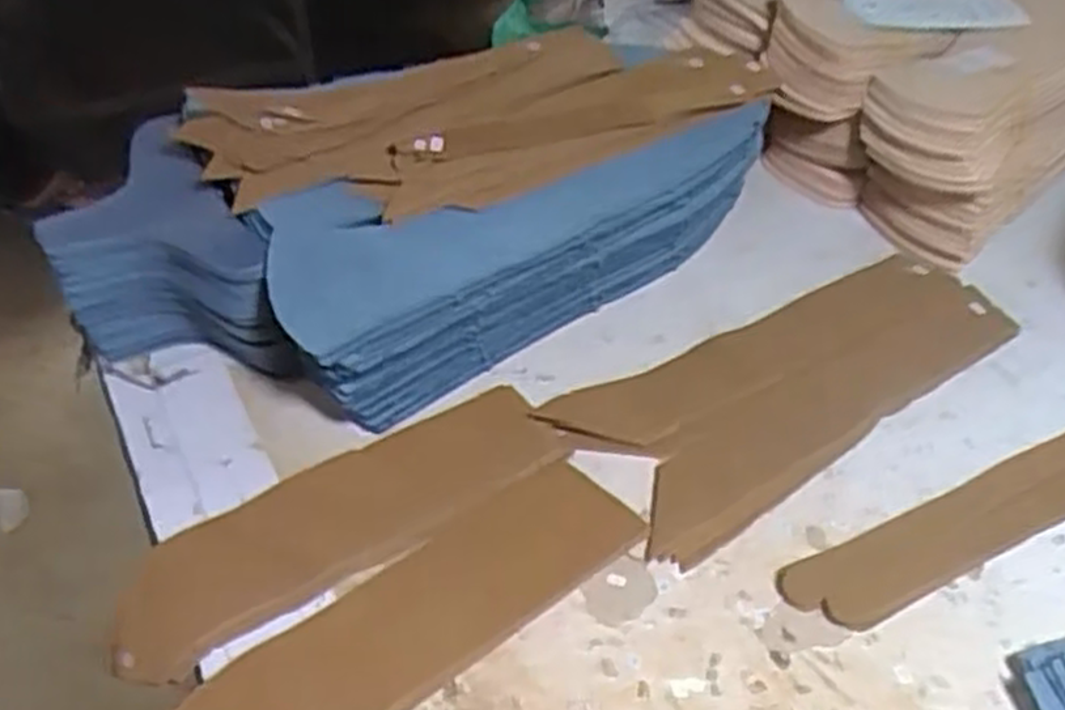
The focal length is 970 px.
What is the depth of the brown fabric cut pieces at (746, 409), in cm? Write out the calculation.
Endpoints: (648, 557), (998, 308)
True size ≈ 21.2 cm
Apparent size = sqrt((998 - 648)^2 + (557 - 308)^2) = 430 px
Depth = focal length * true size / apparent size = 970 * 21.2 / 430 = 47.8 cm
